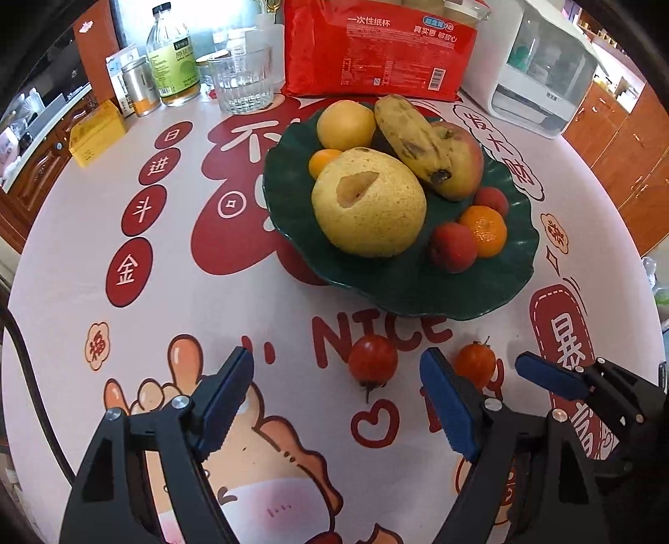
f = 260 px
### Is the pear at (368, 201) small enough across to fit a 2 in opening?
No

